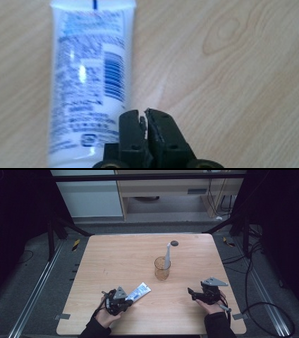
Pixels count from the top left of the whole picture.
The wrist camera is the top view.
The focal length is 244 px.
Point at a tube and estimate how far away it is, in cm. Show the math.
Pixel: (88, 77)
Opposite edges: (51, 100), (129, 102)
Apparent size = sqrt((129 - 51)^2 + (102 - 100)^2) = 78 px
Physical size ≈ 4.0 cm
Depth = focal length * physical size / apparent size = 244 * 4.0 / 78 = 12.5 cm
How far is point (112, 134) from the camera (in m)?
0.106
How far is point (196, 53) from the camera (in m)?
0.171
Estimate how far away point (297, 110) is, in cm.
15.5
